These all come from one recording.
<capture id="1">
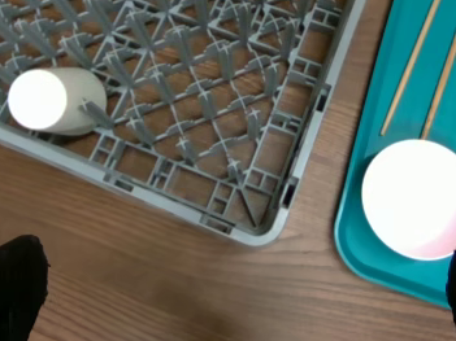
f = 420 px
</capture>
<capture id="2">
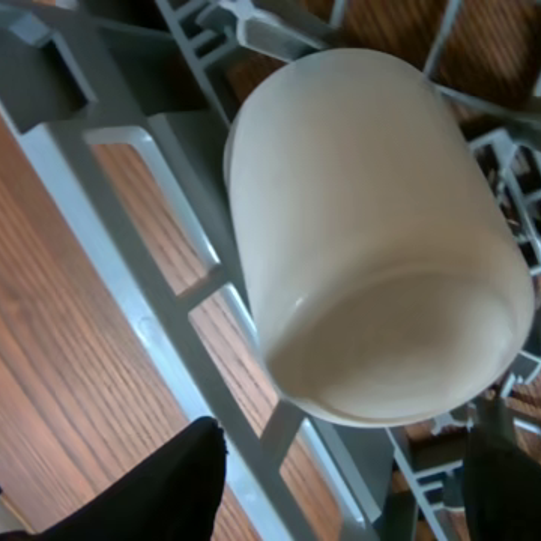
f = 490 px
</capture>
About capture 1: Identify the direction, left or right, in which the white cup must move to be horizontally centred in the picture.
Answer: Right
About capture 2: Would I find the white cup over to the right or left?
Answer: Right
